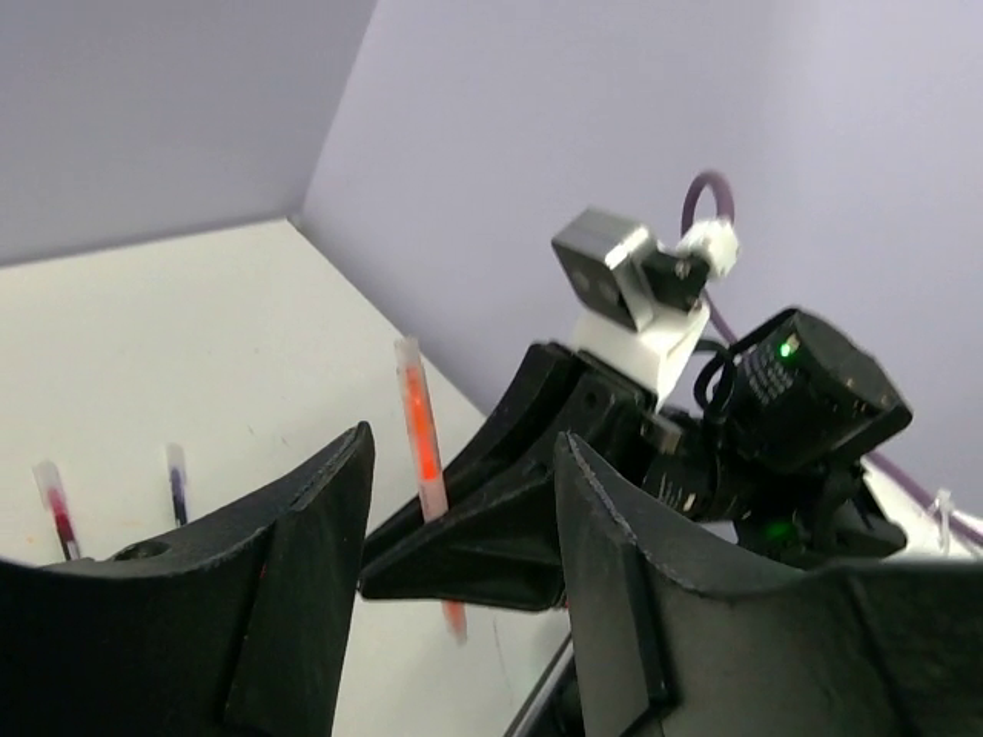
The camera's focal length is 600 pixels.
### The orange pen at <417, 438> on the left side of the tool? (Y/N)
Y

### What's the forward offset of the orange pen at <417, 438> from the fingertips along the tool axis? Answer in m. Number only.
0.035

